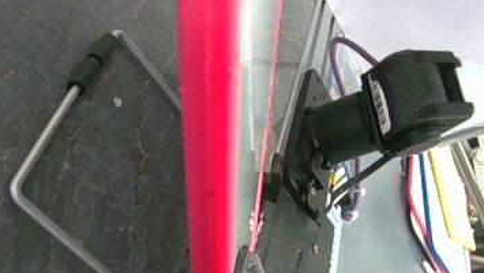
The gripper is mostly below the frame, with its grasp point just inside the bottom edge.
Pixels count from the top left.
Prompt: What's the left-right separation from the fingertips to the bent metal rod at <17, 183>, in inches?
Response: 3.6 inches to the left.

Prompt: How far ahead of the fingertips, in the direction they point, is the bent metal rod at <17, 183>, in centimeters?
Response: 8.3 centimeters.

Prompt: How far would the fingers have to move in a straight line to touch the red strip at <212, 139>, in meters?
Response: 0.090 meters.

